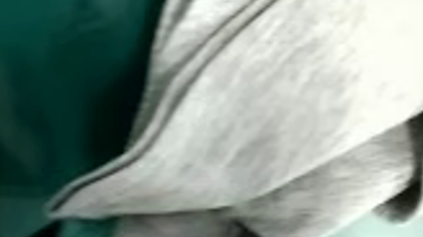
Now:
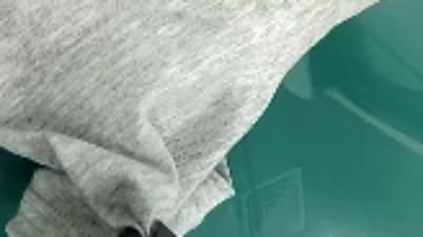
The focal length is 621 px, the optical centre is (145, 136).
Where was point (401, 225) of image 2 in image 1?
out of view
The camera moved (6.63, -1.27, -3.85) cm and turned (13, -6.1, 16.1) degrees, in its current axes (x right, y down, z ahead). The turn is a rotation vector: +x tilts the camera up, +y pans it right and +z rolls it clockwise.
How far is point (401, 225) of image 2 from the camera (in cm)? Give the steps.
In image 1: out of view, so can't triangulate
Depth ≈ 29.5 cm
